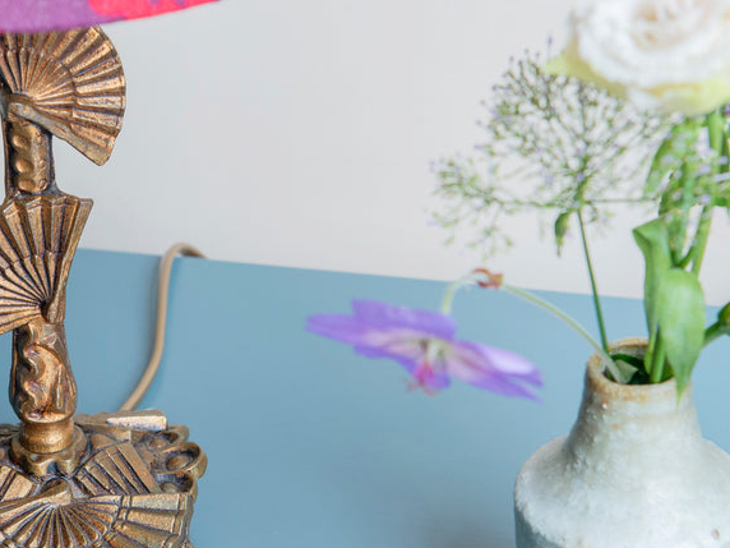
When you look at this photo, can you tell me which of the two, the flower bouquet near 640,419 or the brass fan ornament near 55,459, is positioned farther away from the camera that took it? the brass fan ornament
Pick the farther one: the lamp base foot near 56,516 or the electrical cord near 160,322. the electrical cord
